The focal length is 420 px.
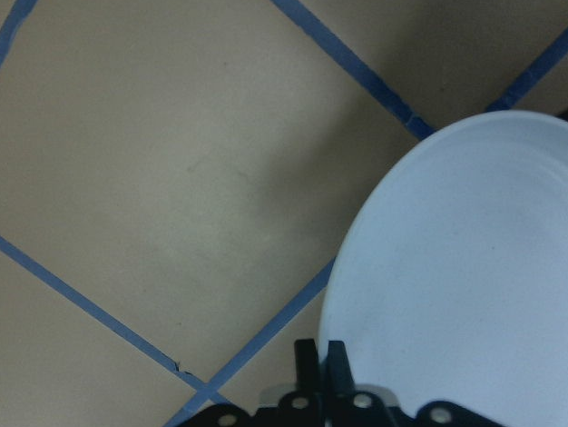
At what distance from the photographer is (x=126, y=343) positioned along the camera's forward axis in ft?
0.984

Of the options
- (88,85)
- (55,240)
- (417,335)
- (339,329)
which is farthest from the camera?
(55,240)

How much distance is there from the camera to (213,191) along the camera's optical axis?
258 mm

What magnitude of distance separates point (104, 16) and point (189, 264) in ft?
0.502

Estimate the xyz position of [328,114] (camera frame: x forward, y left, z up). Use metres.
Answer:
(0.238, -0.025, 0.056)

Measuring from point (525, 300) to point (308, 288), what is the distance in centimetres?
12.3

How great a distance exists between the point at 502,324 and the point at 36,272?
289 millimetres

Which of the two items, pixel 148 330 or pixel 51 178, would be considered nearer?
pixel 51 178

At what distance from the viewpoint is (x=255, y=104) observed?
0.240 metres

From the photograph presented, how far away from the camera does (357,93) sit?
233mm

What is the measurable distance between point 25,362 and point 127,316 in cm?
9.4

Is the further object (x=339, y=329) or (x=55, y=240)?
(x=55, y=240)

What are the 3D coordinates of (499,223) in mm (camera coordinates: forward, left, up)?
(204, -105, -5)

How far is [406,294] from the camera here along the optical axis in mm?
204

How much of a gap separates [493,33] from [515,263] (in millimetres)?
120

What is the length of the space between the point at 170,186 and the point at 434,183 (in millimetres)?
154

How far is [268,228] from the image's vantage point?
0.864ft

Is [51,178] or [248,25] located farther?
[51,178]

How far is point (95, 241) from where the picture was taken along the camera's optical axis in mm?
276

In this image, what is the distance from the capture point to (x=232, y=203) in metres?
0.260

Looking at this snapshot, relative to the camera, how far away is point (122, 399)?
316 mm

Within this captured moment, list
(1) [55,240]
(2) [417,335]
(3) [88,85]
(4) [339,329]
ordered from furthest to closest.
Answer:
(1) [55,240] → (3) [88,85] → (2) [417,335] → (4) [339,329]

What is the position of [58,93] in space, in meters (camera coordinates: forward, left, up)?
(0.248, 0.132, 0.071)
